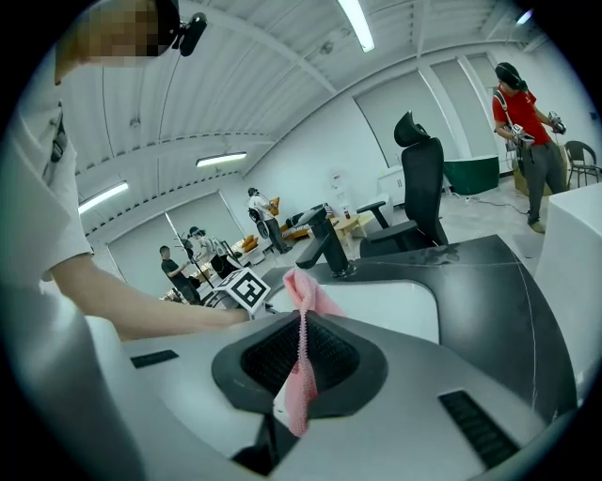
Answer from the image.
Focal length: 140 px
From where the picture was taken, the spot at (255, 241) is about 366 cm away.
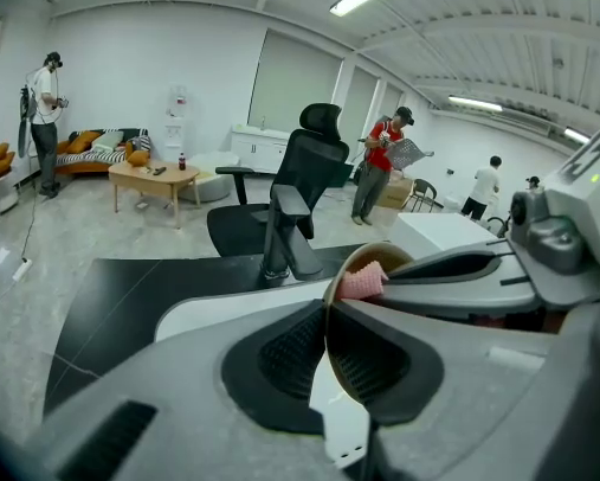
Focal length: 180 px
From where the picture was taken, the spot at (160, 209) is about 171 cm away.
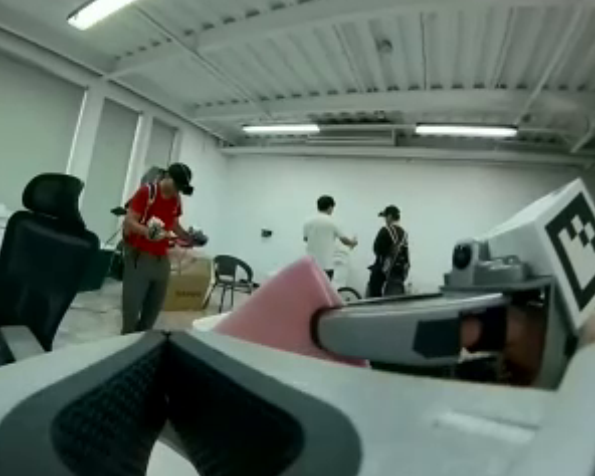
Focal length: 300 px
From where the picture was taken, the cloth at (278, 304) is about 18 cm away.
